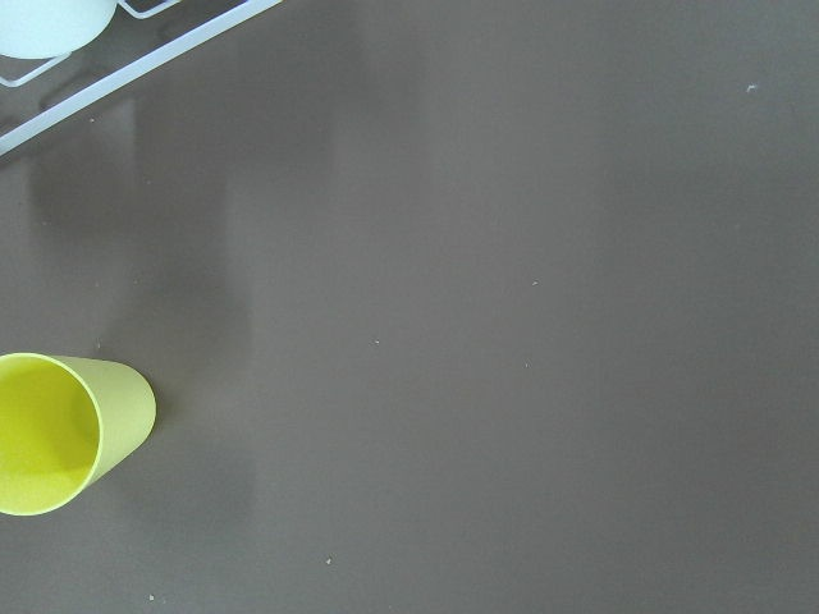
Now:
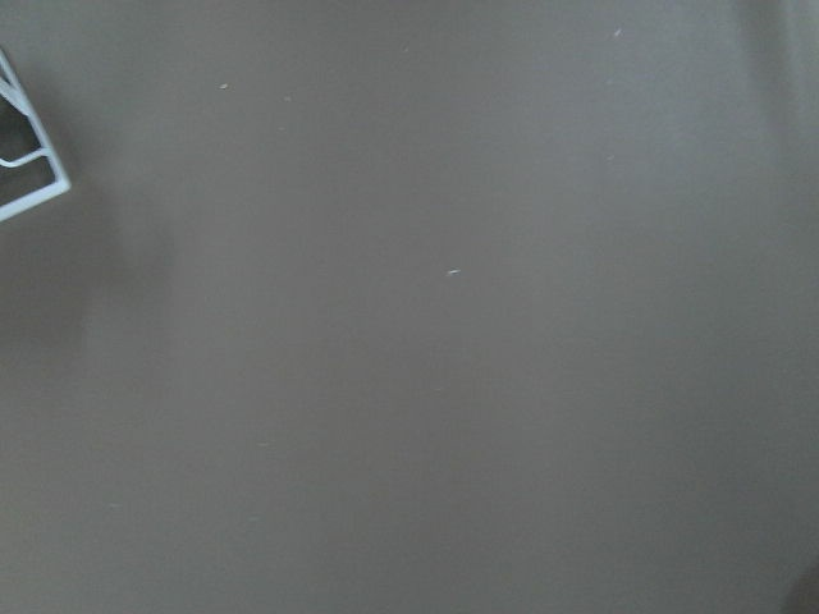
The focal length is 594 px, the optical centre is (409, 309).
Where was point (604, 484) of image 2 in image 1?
out of view
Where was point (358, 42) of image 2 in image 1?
out of view
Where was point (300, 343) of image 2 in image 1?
[521, 176]
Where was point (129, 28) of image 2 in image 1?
out of view
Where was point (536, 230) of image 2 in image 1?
[812, 54]
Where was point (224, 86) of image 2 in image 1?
out of view
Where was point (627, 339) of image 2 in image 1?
out of view
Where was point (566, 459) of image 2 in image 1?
out of view
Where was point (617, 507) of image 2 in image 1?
out of view
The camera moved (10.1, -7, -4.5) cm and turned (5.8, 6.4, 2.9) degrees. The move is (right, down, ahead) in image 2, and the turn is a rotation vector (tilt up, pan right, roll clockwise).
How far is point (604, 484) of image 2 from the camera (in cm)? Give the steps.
Same point in image 1: out of view, so can't triangulate
Estimated depth ~ 42.6 cm
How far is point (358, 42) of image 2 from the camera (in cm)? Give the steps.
Same point in image 1: out of view, so can't triangulate
Estimated depth ~ 45.0 cm
